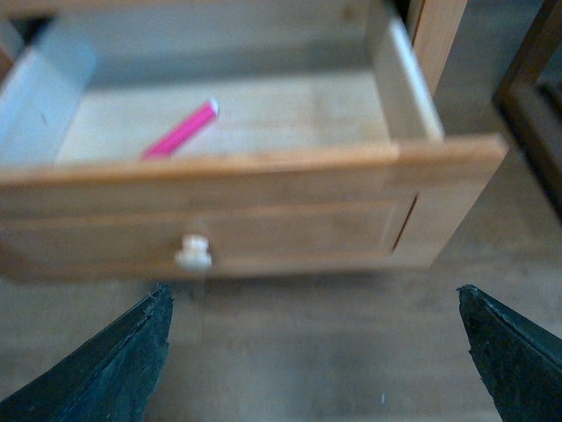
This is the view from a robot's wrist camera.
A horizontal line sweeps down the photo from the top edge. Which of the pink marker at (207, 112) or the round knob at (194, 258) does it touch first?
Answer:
the pink marker
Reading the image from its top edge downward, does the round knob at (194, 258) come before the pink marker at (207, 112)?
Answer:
no
